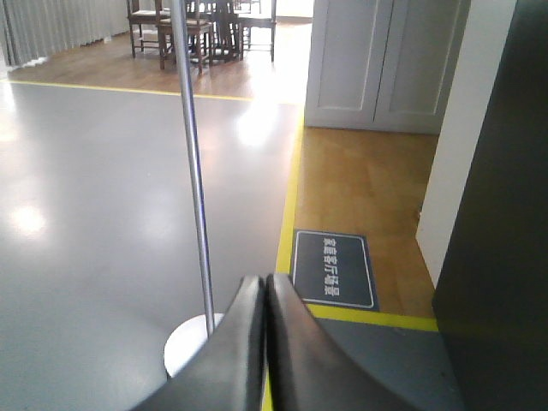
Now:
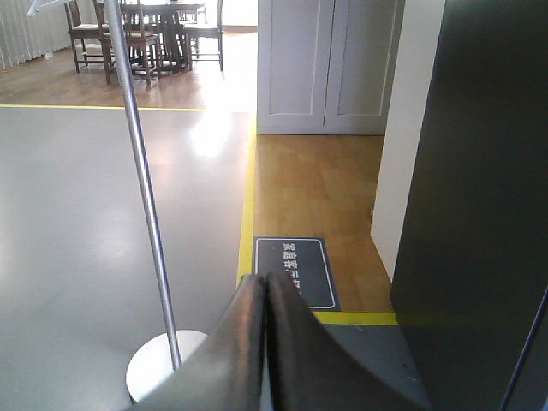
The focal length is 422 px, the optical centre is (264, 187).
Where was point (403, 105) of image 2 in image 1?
[463, 105]
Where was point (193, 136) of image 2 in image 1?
[241, 125]
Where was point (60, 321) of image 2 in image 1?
[105, 293]
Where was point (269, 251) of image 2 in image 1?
[309, 244]
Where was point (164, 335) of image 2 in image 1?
[203, 316]
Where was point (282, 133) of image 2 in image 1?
[330, 127]
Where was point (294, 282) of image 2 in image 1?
[333, 278]
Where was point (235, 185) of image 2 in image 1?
[278, 176]
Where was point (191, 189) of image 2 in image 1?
[235, 177]
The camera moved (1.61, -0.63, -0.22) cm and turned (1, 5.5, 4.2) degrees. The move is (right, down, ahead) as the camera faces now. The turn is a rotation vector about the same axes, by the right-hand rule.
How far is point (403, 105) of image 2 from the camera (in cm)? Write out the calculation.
Same point in image 1: (463, 105)
Lens distortion: small
Without the rotation = (463, 105) rotated by (-1, -5.5, -4.2) degrees = (409, 103)
Parallax in x = 409 - 403 = 6 px, too small to triangulate
Depth by eye ~ 146.9 cm
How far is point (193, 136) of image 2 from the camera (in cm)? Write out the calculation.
Same point in image 1: (241, 125)
Lens distortion: small
Without the rotation = (241, 125) rotated by (-1, -5.5, -4.2) degrees = (196, 135)
Parallax in x = 196 - 193 = 3 px, too small to triangulate
Depth by eye ~ 309.6 cm
